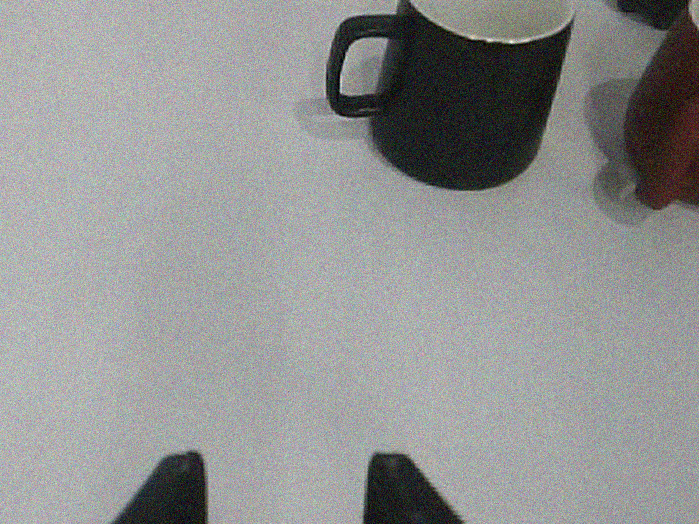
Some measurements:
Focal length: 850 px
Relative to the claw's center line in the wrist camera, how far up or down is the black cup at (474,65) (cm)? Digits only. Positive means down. -2.9
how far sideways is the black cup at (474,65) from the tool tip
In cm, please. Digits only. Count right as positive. +8.7
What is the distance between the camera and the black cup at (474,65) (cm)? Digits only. 37.2
